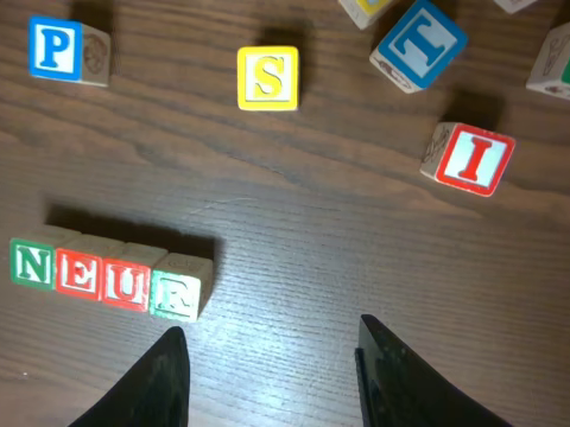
**Side of the wooden cube at pixel x=70, y=48 with respect to the end effector: left or right?**
Left.

**Side of the block at pixel x=469, y=152 with respect to the end effector: left or right?**
Right.

**What 3D move, in the hand's own frame, puts the fingertips on the yellow-topped cube at pixel x=268, y=63?**
Right by 3 mm / up by 59 mm / forward by 130 mm.

**Compute the distance along the gripper's forward axis from the finger tips to the wooden cube at pixel x=70, y=48.**
Approximately 145 mm.

